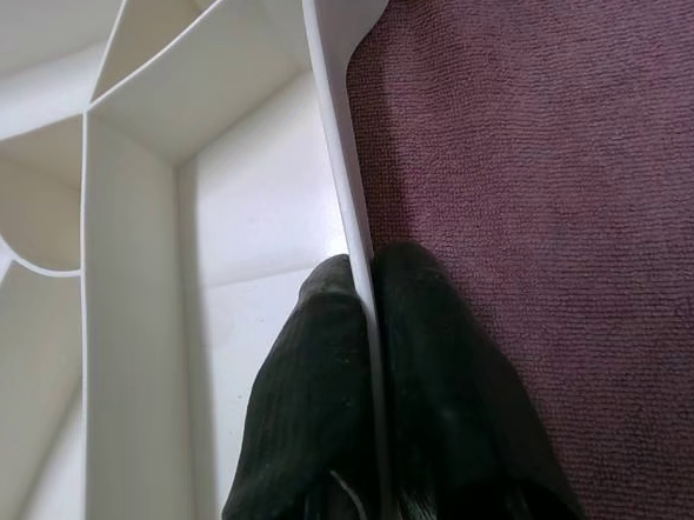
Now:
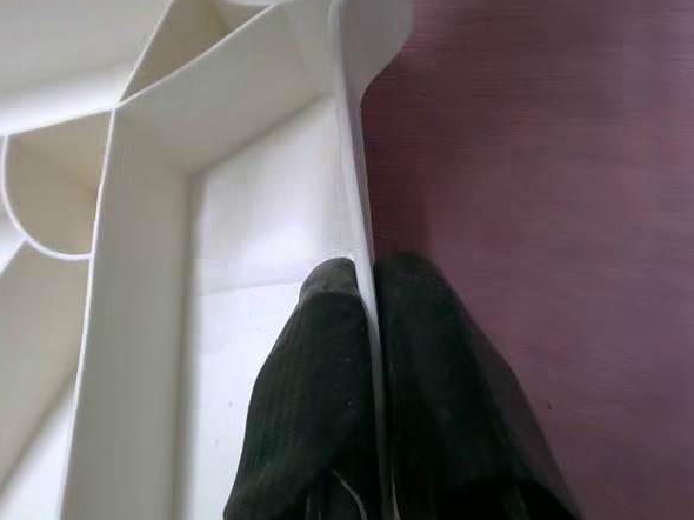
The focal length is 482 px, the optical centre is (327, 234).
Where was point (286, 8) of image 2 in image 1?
moved
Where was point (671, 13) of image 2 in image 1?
out of view
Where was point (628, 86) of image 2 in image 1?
out of view
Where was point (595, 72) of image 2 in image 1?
out of view
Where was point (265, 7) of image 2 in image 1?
moved
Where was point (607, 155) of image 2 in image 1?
out of view
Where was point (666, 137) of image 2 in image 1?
out of view
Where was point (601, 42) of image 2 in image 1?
out of view
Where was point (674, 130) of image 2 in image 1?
out of view
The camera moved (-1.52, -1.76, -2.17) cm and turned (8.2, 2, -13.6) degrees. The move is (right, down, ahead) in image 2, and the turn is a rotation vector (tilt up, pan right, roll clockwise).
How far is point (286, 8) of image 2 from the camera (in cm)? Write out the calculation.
In image 1: it moved, so can't triangulate
Depth by eye ≈ 12.0 cm
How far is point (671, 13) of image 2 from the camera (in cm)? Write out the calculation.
In image 1: out of view, so can't triangulate
Depth by eye ≈ 15.6 cm
